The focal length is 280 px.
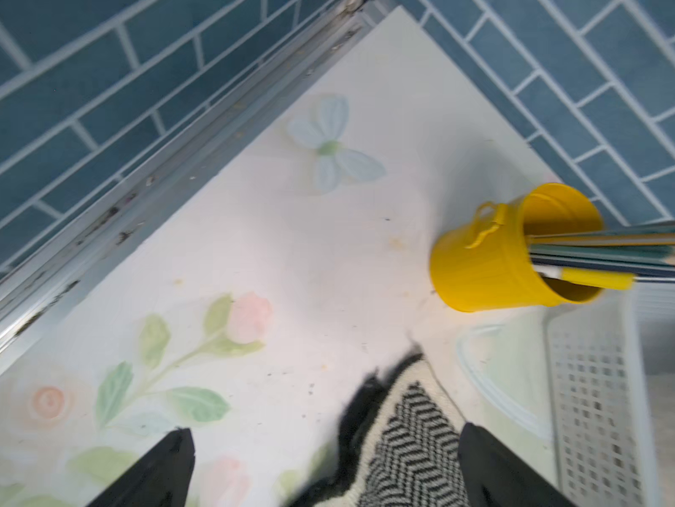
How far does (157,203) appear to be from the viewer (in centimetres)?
27.3

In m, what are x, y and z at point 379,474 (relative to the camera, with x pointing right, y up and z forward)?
(0.040, -0.201, 0.268)

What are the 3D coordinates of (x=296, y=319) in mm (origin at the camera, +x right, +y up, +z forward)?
(-42, -62, 279)

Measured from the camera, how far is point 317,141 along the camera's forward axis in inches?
13.02

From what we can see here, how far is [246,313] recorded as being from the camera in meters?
0.267

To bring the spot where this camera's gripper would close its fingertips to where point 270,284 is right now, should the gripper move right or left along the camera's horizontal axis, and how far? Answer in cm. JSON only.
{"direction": "left", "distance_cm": 6.4}

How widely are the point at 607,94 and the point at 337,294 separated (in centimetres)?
37.0

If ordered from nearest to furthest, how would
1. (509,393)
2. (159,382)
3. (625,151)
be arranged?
(159,382), (509,393), (625,151)

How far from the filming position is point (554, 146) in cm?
40.7

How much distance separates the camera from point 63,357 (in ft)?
0.722

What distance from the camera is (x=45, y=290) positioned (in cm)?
23.7

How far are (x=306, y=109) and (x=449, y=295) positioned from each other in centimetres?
25.6

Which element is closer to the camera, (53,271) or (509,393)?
(53,271)

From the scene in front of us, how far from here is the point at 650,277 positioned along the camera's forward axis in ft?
0.650

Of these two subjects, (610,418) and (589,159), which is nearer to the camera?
(610,418)

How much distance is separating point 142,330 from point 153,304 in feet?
0.072

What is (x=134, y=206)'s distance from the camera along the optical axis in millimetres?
272

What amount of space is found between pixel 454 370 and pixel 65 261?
1.314ft

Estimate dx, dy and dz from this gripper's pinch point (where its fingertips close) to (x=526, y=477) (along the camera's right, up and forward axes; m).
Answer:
(0.048, 0.006, -0.026)

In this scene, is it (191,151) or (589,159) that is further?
(589,159)

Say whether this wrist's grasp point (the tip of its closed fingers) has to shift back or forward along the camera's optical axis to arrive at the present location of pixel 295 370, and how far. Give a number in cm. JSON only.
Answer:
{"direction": "forward", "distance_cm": 17.6}

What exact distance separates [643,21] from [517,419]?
391 millimetres

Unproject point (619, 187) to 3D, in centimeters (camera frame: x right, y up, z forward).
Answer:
(37.0, 8.1, 39.2)

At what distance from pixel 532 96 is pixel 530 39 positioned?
2.43 inches

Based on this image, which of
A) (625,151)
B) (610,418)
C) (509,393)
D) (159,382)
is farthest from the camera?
(625,151)

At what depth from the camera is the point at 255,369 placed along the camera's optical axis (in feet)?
0.849

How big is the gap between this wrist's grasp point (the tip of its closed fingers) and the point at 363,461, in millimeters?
218
